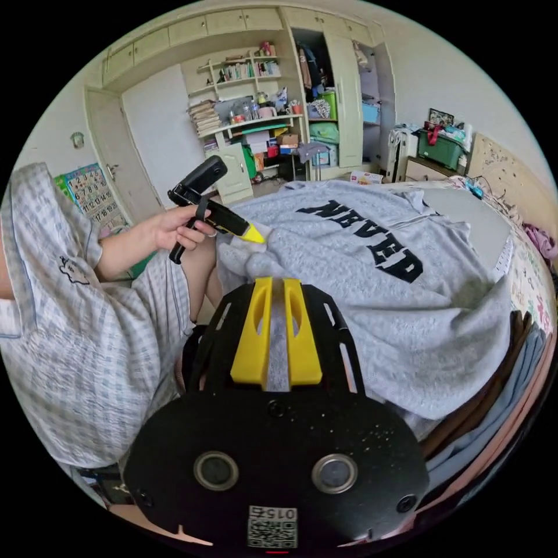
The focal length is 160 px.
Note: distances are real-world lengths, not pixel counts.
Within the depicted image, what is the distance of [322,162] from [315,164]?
0.179 metres

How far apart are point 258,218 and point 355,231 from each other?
236mm

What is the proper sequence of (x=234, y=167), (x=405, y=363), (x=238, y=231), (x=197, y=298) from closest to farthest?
(x=405, y=363)
(x=238, y=231)
(x=197, y=298)
(x=234, y=167)

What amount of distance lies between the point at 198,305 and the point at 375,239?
1.638 feet

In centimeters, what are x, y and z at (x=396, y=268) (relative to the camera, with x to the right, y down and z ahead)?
(20.5, -2.8, 24.4)

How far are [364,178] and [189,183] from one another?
2.150 metres

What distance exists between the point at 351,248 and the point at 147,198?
111.29 inches

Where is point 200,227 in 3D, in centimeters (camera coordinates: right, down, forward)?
(-13.0, -9.5, 24.7)

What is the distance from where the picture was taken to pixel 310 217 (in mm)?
373

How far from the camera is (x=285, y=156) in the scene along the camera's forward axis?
1782 mm

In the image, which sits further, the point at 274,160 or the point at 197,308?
the point at 274,160

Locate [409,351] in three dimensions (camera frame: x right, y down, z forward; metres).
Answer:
(0.165, 0.085, 0.160)

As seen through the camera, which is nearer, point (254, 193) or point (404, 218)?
point (404, 218)

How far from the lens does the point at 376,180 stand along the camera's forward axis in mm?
1532

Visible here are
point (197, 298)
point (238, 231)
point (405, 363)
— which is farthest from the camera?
point (197, 298)

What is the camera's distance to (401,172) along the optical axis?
4.309ft

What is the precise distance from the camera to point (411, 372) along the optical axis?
147mm

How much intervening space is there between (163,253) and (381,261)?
0.537m

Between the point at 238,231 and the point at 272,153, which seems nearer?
the point at 238,231

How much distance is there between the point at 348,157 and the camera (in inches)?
72.23

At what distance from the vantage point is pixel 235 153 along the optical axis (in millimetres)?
1535

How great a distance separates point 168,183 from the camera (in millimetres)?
1906

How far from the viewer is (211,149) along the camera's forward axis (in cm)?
148.8
